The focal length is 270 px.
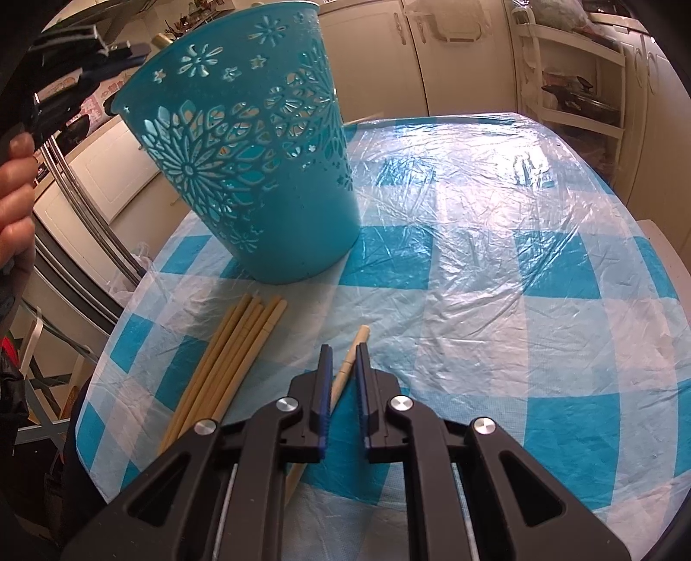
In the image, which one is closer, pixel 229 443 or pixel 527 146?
pixel 229 443

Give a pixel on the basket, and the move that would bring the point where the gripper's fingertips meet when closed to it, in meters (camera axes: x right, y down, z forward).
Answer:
(255, 143), offset (-0.040, -0.101, -0.030)

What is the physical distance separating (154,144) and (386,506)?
0.631 ft

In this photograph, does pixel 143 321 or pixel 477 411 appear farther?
pixel 143 321

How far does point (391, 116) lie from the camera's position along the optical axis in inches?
35.71

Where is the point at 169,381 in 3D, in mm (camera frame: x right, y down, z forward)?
(-124, 66, 149)

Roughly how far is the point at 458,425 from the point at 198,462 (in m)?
0.076

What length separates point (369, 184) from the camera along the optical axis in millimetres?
225

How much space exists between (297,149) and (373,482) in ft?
0.499

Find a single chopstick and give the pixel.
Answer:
[351,360]

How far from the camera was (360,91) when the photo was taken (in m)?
0.845

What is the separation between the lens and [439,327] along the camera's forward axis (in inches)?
4.95

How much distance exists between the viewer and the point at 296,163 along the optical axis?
11.6cm

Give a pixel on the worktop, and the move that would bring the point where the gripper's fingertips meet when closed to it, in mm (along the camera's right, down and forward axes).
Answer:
(497, 242), offset (95, -66, 18)

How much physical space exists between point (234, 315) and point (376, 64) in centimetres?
104.4

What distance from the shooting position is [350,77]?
798 mm

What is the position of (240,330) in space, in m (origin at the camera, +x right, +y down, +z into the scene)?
(-0.066, 0.027, 0.158)

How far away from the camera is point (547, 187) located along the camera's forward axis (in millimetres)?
162

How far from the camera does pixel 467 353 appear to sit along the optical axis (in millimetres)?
113

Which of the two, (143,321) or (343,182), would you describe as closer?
(343,182)
